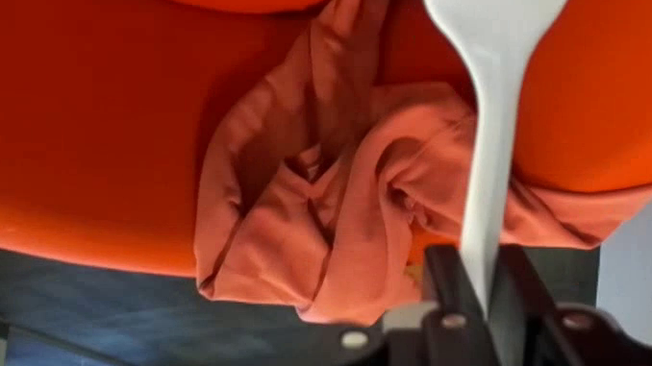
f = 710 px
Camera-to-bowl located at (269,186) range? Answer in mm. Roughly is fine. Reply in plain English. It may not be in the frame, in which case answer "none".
none

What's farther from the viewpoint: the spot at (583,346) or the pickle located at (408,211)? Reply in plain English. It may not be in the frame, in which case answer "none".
none

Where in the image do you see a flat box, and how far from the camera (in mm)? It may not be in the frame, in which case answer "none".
none

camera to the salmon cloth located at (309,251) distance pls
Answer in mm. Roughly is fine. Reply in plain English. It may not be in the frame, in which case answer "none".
Maybe 908 millimeters.

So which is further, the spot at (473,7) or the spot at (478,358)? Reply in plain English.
I think the spot at (473,7).

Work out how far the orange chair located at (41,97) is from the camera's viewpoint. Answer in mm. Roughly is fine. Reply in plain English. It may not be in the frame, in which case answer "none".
Somewhere near 802 millimeters.

